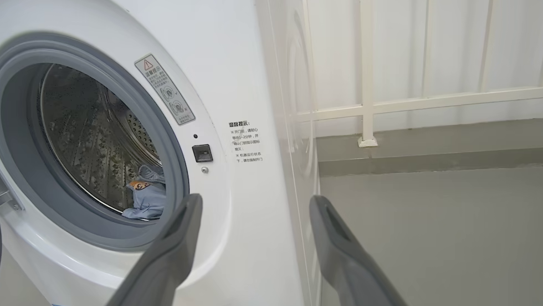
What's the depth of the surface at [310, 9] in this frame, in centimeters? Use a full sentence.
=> From the lens, the surface at [310, 9] is about 92.1 centimeters away.
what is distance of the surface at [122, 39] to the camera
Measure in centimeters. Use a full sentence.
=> From the lens, the surface at [122, 39] is about 26.7 centimeters away.
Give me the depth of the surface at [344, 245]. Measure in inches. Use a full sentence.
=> In camera coordinates, the surface at [344, 245] has a depth of 3.1 inches.
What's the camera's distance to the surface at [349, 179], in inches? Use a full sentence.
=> In this image, the depth of the surface at [349, 179] is roughly 40.5 inches.
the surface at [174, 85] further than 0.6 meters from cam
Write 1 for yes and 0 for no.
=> 0
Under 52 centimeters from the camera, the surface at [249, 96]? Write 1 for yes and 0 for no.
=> 1
